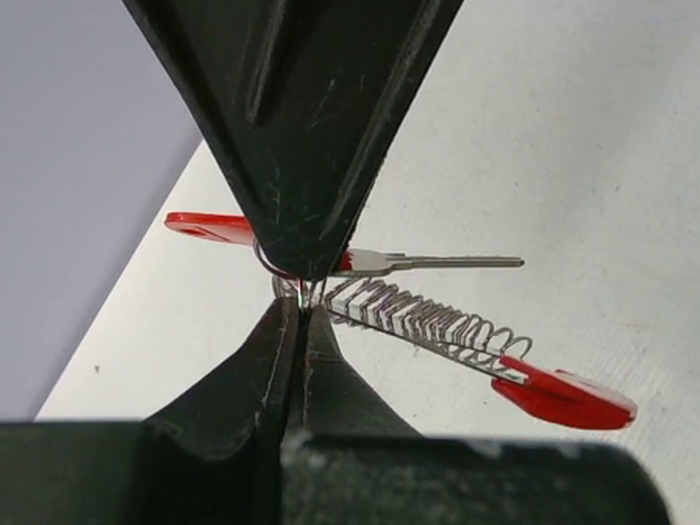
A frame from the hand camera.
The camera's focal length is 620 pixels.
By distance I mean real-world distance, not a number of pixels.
**Tell me the distance between pixel <82, 164> and pixel <360, 178>. No need to be exact. Say it as you would aloud.**
six hundred ninety-one millimetres

**Which is farther from the spot the photo was taken from, pixel <124, 175> or pixel <360, 178>?**
pixel <124, 175>

**What's the 3D distance pixel <260, 122> to pixel <124, 175>? No need to be exact. Say it as you would aloud.**
seven hundred eight millimetres

**Tell me the distance from the viewpoint to pixel <260, 122>. No need to be exact. Say it as you would aloud.**
one hundred seven millimetres

**From this vantage point, how far off is pixel <280, 350>? No need to be exact. Say it as you would aloud.**
one hundred seven millimetres

